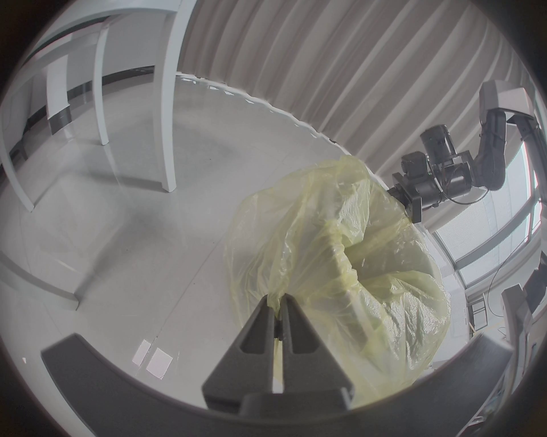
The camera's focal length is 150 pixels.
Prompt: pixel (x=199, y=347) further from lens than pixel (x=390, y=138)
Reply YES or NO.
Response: NO

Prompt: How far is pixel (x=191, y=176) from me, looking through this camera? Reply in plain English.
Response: Roughly 362 mm from the viewpoint.

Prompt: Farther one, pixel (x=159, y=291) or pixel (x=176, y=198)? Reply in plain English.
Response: It would be pixel (x=176, y=198).

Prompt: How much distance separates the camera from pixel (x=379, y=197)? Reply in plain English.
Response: That's 170 mm.

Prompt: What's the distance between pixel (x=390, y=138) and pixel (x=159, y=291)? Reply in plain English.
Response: Estimated: 1490 mm.

